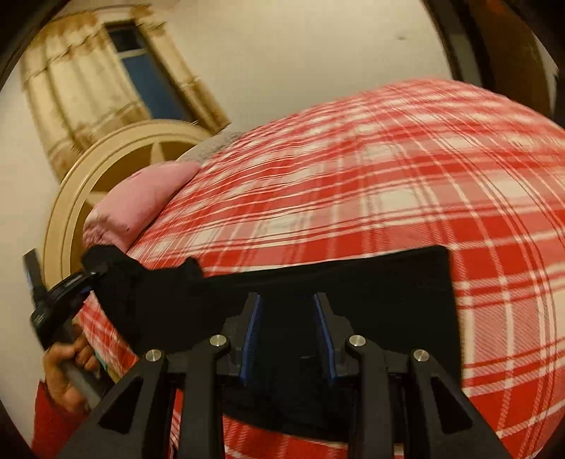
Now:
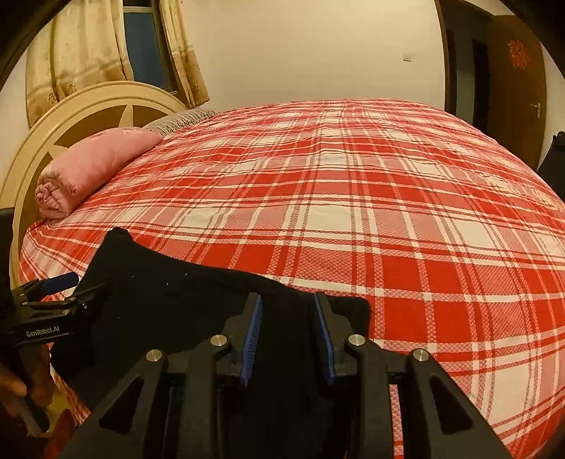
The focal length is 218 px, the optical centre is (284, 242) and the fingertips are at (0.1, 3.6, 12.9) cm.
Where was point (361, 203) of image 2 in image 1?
[417, 183]
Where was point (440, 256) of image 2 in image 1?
[490, 211]
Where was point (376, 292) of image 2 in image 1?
[453, 247]
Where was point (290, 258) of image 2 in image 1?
[379, 237]
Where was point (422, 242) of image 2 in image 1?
[474, 204]
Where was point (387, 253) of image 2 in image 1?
[451, 217]
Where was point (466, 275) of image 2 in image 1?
[512, 222]
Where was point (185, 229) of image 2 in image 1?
[271, 237]
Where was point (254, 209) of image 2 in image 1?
[330, 207]
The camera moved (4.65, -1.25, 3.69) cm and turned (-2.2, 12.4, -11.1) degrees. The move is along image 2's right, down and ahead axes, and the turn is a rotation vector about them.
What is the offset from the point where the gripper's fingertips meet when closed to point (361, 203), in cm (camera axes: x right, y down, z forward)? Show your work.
Match in image 1: (417, 183)
Lens distortion: too large to triangulate
Estimated depth: about 23.3 cm
Right of the camera: about 8.6 cm
Down from the camera: about -4.4 cm
From the fingertips = (right, down, depth) - fingertips = (8.6, -4.4, 23.3) - (0.1, 3.6, 12.9) = (8.5, -8.0, 10.4) cm
If I closed now, would that point be between the fingertips? no
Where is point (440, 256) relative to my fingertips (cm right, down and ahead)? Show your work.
Match in image 1: (490, 211)
Lens distortion: too large to triangulate
Estimated depth: about 15.9 cm
Right of the camera: about 14.0 cm
Down from the camera: about 1.2 cm
From the fingertips = (right, down, depth) - fingertips = (14.0, 1.2, 15.9) - (0.1, 3.6, 12.9) = (13.9, -2.4, 3.0) cm
If I closed now, would that point be between the fingertips? no
